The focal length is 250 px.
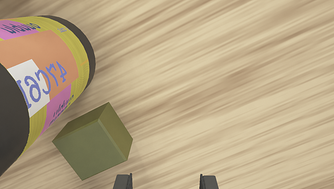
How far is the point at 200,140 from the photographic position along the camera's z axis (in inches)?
7.80

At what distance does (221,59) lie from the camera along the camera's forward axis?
0.176 meters

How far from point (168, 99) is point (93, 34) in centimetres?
6.9

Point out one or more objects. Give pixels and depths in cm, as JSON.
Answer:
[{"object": "block", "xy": [94, 141], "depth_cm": 16.4}]

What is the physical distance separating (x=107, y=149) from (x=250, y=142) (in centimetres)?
11.1

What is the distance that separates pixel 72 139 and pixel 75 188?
0.075m

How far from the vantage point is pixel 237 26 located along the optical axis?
16.8cm

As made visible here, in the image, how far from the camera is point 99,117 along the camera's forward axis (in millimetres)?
161

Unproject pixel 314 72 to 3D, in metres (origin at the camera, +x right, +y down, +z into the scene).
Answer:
(0.105, -0.015, 0.178)

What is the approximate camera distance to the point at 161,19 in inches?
6.57

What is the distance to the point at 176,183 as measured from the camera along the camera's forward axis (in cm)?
21.2

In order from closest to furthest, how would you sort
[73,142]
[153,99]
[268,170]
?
[73,142], [153,99], [268,170]

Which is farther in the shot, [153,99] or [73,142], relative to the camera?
[153,99]

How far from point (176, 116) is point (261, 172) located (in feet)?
0.285

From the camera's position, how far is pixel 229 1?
0.163 m

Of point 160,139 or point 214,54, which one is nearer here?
point 214,54

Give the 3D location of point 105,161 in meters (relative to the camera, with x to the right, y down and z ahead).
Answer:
(-0.041, 0.045, 0.170)

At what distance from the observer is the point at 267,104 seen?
18.7 centimetres
